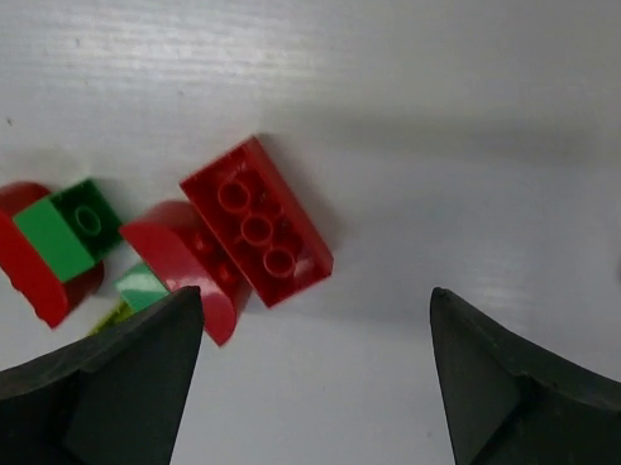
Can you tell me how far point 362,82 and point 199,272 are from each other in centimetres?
9.8

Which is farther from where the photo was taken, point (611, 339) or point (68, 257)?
point (611, 339)

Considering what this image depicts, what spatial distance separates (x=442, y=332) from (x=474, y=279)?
9.6 centimetres

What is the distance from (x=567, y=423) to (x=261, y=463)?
23.9 cm

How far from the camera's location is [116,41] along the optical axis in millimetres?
200

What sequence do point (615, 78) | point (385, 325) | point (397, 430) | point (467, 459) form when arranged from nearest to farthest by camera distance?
point (467, 459) < point (615, 78) < point (385, 325) < point (397, 430)

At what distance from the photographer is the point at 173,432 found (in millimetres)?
126

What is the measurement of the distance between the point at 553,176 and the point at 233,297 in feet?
0.460

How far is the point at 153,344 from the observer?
0.366 ft

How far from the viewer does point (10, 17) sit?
20.1 centimetres

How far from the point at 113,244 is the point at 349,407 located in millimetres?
138

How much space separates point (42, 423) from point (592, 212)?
208mm

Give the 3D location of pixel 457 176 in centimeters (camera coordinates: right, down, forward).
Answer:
(6.1, -2.3, 20.4)

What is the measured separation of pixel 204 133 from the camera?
209 millimetres

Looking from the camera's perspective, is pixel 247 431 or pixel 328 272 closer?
pixel 328 272

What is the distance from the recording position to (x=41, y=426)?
7.0 centimetres

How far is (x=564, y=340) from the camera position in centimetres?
22.4

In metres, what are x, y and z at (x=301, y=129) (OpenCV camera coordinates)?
(-0.003, -0.042, 0.204)

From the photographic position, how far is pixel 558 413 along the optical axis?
0.209 feet

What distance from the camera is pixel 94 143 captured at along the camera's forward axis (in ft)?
0.709

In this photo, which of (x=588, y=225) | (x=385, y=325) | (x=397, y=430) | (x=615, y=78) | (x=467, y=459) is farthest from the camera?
(x=397, y=430)

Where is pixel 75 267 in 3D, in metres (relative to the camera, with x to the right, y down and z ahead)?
(-0.094, 0.014, 0.202)

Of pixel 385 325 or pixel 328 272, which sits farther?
pixel 385 325
